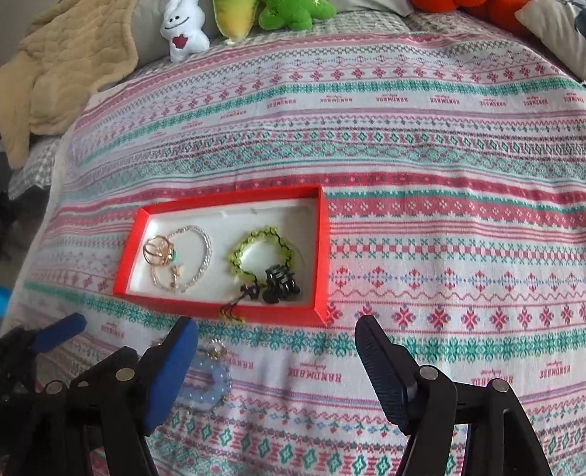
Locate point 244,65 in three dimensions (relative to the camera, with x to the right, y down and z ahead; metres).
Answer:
(-0.074, -0.280, 0.366)

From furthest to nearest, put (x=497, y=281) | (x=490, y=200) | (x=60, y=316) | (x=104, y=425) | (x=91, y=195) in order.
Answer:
1. (x=91, y=195)
2. (x=60, y=316)
3. (x=490, y=200)
4. (x=497, y=281)
5. (x=104, y=425)

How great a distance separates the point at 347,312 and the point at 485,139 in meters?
0.26

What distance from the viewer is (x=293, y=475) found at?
5.44 inches

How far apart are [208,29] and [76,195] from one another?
48.9 cm

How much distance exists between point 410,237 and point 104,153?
55.0cm

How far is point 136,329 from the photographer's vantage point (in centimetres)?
23.2

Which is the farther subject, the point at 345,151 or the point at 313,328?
the point at 345,151

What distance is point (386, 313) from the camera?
0.19m

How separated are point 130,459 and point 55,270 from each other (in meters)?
0.42

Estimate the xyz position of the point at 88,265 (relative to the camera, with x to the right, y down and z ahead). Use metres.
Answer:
(-0.262, 0.033, 0.272)

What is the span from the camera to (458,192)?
215mm

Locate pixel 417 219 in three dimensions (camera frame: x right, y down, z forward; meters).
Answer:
(0.111, -0.018, 0.221)

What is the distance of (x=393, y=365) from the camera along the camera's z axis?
77mm

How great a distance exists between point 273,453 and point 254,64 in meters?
0.48

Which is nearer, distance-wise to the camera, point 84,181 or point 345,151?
point 345,151

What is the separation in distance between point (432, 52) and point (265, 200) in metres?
0.36

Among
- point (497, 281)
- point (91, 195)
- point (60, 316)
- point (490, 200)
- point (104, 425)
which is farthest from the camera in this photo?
point (91, 195)

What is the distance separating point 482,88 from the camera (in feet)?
0.84

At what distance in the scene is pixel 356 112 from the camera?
0.30 m

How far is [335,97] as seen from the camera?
0.32 metres

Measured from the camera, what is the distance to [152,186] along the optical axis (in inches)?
12.11

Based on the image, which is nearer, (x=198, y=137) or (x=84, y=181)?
(x=198, y=137)
